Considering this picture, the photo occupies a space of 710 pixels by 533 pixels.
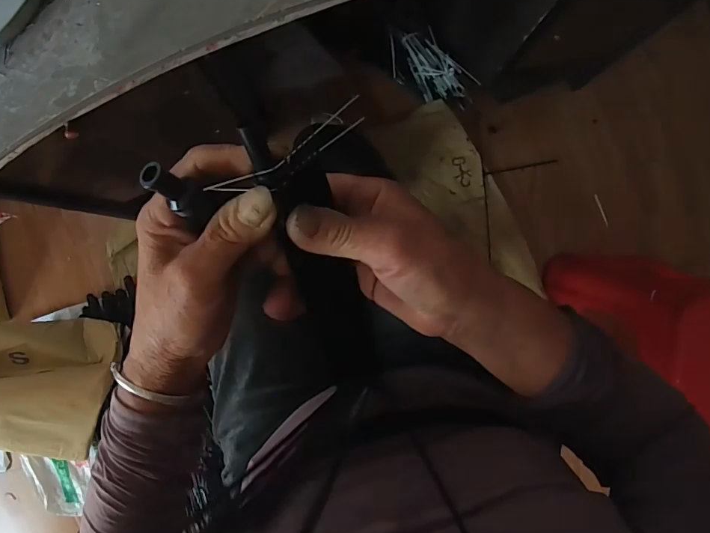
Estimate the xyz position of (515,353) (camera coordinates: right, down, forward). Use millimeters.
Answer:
(97, 47, 259)

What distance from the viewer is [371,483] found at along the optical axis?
0.252 m

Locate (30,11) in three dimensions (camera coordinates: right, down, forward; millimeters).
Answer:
(-267, -248, 292)

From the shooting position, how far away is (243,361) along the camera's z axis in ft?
1.500

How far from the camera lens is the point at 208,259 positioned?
0.211 meters

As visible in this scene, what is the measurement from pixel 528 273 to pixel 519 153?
1.002ft

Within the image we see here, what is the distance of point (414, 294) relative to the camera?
0.231 metres

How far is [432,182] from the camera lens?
1107mm

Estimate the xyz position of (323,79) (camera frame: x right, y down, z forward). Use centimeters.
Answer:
(-5.6, -46.4, 108.2)

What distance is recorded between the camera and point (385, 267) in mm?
228

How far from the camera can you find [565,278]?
102.0 cm

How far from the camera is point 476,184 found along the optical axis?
1111 millimetres

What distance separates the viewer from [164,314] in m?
0.215
